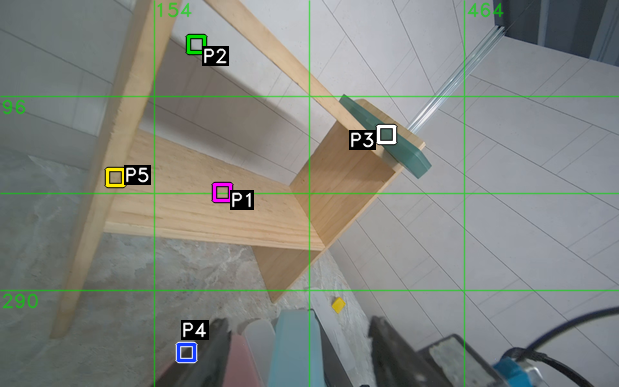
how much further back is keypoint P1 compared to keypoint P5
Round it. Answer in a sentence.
Keypoint P1 is more remote from the camera than keypoint P5 by 0.20 m.
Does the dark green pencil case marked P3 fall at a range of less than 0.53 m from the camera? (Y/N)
Y
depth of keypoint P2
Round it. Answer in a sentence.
Keypoint P2 appears at a camera distance of 0.44 m.
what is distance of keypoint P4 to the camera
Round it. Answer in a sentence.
Measured from the camera, keypoint P4 is 0.08 m away.
